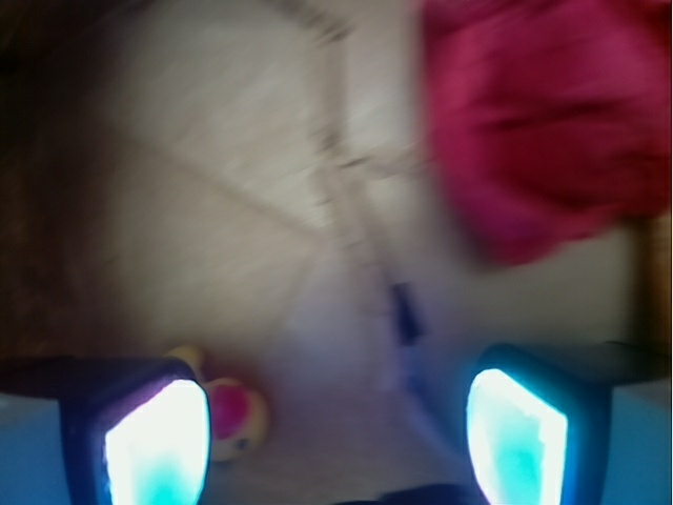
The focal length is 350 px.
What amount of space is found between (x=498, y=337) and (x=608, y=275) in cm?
2.8

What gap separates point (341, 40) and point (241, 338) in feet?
0.258

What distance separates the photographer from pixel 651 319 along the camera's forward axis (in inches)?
2.78

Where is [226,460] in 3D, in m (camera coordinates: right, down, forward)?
(-0.027, 0.059, 0.097)

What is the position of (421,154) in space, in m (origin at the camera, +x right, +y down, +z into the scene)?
(0.023, -0.024, 0.079)

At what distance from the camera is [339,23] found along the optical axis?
0.260ft

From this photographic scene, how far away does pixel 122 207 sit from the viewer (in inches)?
3.83

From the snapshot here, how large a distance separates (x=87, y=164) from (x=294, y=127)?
0.211 ft

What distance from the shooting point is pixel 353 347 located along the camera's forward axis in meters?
0.086

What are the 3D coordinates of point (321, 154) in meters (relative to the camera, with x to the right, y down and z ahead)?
(0.000, -0.025, 0.083)

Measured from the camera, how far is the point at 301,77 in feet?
0.270

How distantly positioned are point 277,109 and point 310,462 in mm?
93

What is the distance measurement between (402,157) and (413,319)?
3.8 cm

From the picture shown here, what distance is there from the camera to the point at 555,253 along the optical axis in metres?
0.075

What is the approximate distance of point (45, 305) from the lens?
0.350ft

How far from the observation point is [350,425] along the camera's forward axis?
8.9cm

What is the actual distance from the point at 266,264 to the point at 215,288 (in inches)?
0.65

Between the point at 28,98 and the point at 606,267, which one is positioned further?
the point at 28,98

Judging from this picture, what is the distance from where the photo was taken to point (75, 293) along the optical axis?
104 mm
